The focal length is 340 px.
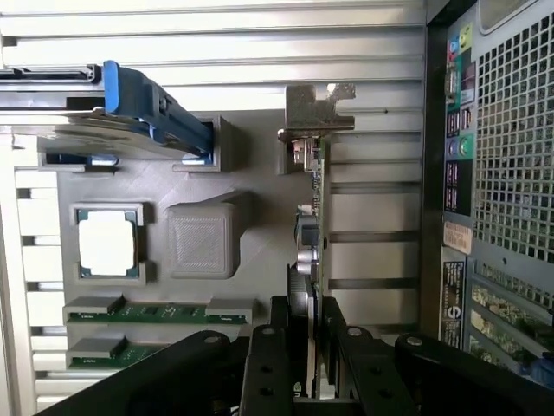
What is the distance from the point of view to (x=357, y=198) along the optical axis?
0.274 meters

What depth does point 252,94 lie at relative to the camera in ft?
0.883

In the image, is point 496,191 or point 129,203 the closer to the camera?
point 496,191

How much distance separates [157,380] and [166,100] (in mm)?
110

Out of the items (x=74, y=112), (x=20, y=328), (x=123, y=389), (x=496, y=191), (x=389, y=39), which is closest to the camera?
(x=123, y=389)

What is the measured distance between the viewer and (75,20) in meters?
0.268

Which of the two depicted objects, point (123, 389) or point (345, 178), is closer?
point (123, 389)

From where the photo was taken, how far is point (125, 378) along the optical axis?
8.2 centimetres

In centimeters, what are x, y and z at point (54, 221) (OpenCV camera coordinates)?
(-18.5, 0.8, 28.2)

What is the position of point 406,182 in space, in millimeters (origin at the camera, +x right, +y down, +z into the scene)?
(104, -24, 271)

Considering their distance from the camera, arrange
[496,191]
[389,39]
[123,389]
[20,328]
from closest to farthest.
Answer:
[123,389]
[496,191]
[389,39]
[20,328]

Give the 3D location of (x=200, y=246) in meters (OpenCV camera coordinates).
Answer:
(-0.029, 0.013, 0.130)

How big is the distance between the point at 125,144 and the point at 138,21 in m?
0.147

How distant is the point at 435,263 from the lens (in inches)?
10.24

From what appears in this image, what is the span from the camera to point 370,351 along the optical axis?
0.096 m

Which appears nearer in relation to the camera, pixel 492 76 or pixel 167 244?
pixel 167 244

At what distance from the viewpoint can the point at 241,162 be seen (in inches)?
10.51

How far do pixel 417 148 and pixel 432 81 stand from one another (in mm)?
50

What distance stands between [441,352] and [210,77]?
0.247 meters

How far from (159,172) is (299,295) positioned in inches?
6.92

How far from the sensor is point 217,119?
22.5 cm

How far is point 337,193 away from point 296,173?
38 mm

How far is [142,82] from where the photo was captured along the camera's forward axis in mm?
117
